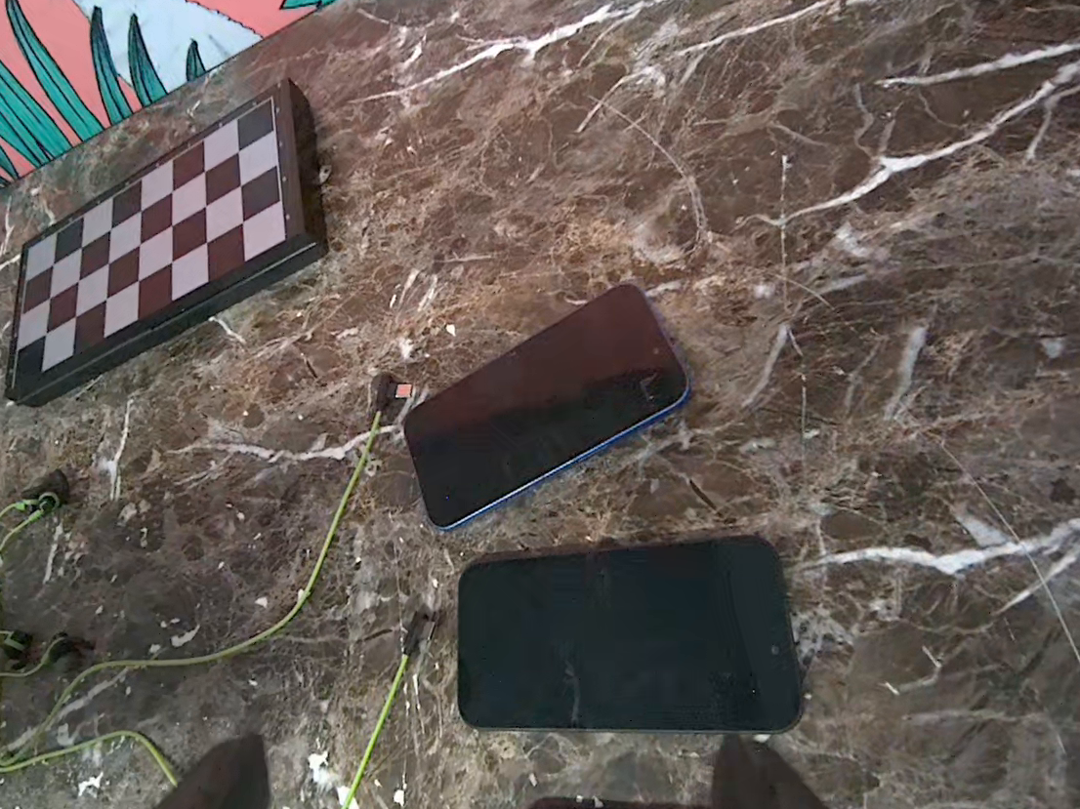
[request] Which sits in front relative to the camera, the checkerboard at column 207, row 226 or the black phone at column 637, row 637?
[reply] black phone
